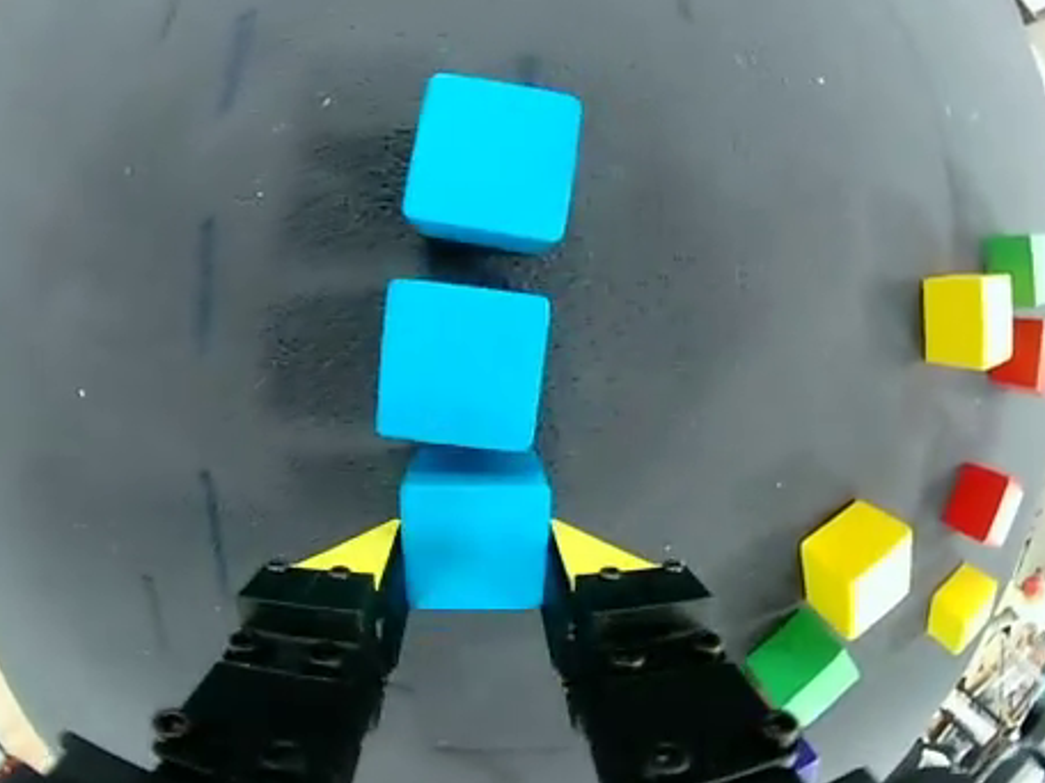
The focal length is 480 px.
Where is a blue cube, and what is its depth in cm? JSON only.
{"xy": [489, 184], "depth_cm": 8.4}
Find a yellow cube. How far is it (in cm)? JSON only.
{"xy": [855, 557], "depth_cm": 10.1}
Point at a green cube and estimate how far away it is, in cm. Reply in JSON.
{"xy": [800, 667], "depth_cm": 10.6}
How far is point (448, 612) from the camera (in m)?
0.126
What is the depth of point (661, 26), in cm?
11.0
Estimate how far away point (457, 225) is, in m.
0.085
